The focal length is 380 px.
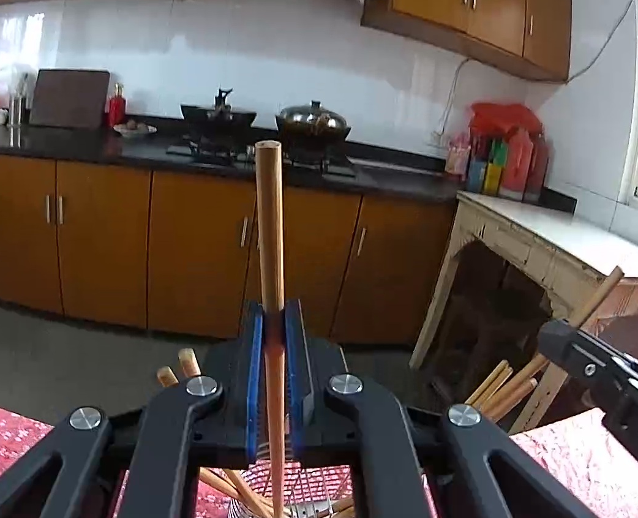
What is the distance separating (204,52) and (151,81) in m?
0.288

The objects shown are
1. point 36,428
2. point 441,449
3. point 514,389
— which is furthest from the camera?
point 36,428

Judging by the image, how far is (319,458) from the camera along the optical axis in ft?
0.234

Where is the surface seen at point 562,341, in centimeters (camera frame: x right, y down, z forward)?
(11.8, 4.3, 15.2)

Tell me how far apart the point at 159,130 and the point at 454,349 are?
1.601m

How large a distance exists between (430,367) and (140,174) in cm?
134.1

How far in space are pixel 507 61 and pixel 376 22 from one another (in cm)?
72.3

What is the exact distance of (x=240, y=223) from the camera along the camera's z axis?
129.7cm

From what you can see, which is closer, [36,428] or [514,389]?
[514,389]

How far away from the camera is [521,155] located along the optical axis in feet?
5.280

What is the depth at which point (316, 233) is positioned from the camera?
1.369 meters

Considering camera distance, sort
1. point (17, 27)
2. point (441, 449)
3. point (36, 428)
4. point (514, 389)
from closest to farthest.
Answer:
point (441, 449)
point (514, 389)
point (36, 428)
point (17, 27)

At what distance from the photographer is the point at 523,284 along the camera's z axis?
5.004 ft

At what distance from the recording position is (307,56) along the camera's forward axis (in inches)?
63.28

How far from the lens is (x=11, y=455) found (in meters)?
0.261

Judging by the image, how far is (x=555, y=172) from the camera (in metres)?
1.722

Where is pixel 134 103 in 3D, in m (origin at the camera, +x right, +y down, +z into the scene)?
(-0.866, -0.729, 1.523)

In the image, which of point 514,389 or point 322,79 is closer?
point 514,389

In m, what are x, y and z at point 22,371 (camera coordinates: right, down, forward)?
(-1.024, 0.442, 0.992)

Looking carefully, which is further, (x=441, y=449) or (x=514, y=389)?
(x=514, y=389)

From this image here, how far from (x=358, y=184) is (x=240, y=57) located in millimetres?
857

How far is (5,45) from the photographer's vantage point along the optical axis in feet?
3.987

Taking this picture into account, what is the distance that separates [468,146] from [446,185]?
14.22 inches
